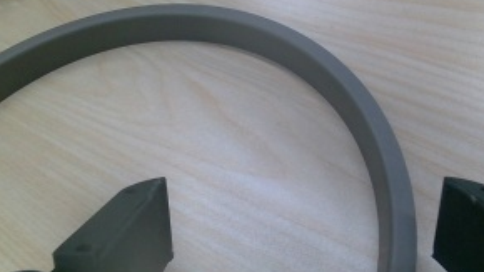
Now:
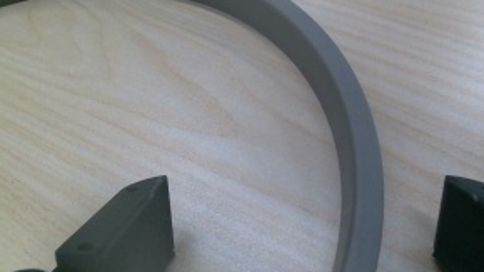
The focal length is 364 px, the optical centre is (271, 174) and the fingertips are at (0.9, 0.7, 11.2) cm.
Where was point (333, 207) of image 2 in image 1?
[371, 243]
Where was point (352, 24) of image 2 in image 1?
[384, 65]
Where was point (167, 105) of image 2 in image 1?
[223, 150]
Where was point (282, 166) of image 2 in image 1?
[326, 205]
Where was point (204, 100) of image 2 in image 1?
[255, 145]
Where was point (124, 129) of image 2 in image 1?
[187, 172]
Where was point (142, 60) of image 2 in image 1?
[198, 107]
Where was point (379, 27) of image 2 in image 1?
[410, 68]
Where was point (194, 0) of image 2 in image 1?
[239, 47]
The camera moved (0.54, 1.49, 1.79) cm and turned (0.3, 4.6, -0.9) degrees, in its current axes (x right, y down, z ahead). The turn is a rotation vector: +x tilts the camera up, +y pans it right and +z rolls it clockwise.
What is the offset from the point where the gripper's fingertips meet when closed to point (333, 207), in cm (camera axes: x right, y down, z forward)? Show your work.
Match in image 1: (371, 243)
Lens distortion: small
With the camera's turn undone = (371, 243) rotated by (-0.3, -4.6, 0.9) degrees = (339, 245)
Disparity in y = 245 − 207 = 38 px
Pixels from centre = 245 − 174 = 71 px
Depth = (focal length × move down − pixels from centre × move ahead) / disparity = (364 × 1.49 − 71 × 1.79) / 38 = (542.36 − 127.09) / 38 = 415.27 / 38 = 10.9 cm
Right of the camera = (x − centre x) × depth / focal length = (333 − 271) × 10.9 / 364 = 1.9 cm
Down from the camera = (y − centre y) × depth / focal length = (207 − 174) × 10.9 / 364 = 1.0 cm
From the fingertips = (right, down, depth) − fingertips = (1.9, 1.0, 10.9) − (0.9, 0.7, 11.2) = (1.0, 0.3, -0.3) cm
Between the fingers? yes
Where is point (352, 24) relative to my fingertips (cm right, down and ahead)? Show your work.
Match in image 1: (384, 65)
Lens distortion: small
With the camera's turn undone = (384, 65) rotated by (-0.3, -4.6, 0.9) degrees = (354, 71)
Disparity in y = 71 − 24 = 47 px
Pixels from centre = 71 − 174 = -103 px
Depth = (focal length × move down − pixels from centre × move ahead) / disparity = (364 × 1.49 − (-103) × 1.79) / 47 = (542.36 − (-184.37)) / 47 = 726.73 / 47 = 15.5 cm
Right of the camera = (x − centre x) × depth / focal length = (352 − 271) × 15.5 / 364 = 3.4 cm
Down from the camera = (y − centre y) × depth / focal length = (24 − 174) × 15.5 / 364 = -6.4 cm
From the fingertips = (right, down, depth) − fingertips = (3.4, -6.4, 15.5) − (0.9, 0.7, 11.2) = (2.5, -7.1, 4.3) cm
Between the fingers? no
